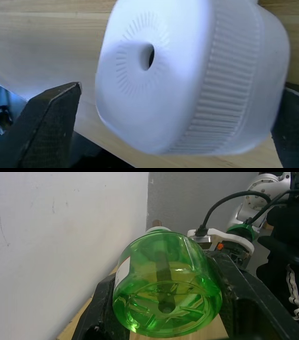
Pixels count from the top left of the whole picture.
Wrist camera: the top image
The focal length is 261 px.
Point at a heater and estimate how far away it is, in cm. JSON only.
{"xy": [200, 69], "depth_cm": 7.1}
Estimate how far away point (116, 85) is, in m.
0.096
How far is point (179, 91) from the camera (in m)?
0.074
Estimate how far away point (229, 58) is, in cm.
7.3
